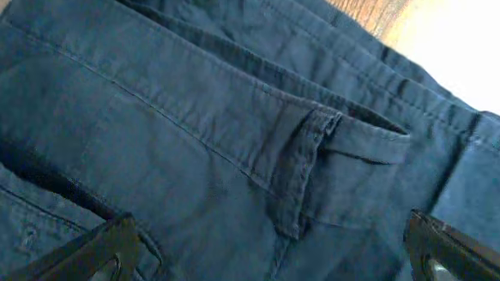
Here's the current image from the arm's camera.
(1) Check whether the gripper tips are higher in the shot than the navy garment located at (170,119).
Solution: no
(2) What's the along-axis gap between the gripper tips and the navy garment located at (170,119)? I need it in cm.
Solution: 6.1 centimeters
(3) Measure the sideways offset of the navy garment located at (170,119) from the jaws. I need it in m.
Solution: 0.053 meters to the left
